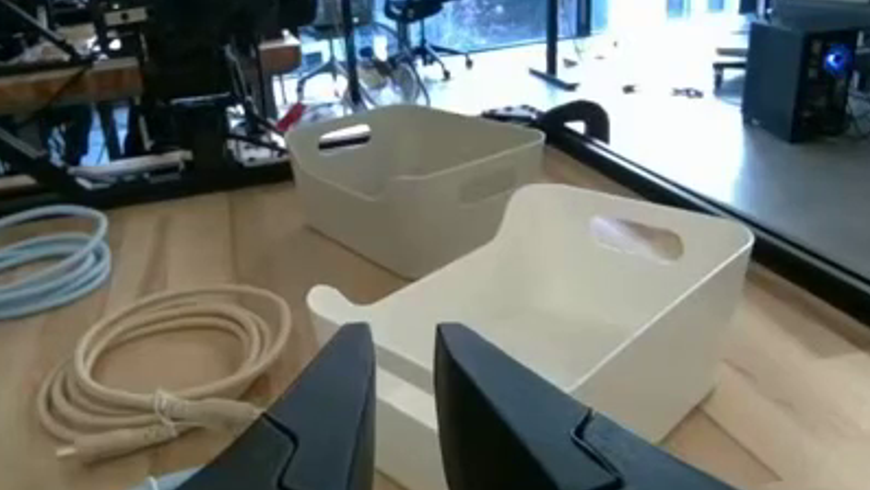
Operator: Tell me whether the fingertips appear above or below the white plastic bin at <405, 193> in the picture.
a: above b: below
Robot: b: below
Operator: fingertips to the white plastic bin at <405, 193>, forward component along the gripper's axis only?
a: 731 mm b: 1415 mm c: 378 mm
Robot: c: 378 mm
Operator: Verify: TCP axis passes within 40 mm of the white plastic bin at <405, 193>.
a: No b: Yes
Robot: a: No
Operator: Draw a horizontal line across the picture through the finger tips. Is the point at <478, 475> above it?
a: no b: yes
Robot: a: no
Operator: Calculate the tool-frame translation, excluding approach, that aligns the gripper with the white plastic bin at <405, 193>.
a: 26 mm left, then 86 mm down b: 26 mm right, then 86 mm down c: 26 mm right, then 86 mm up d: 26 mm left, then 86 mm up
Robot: b: 26 mm right, then 86 mm down
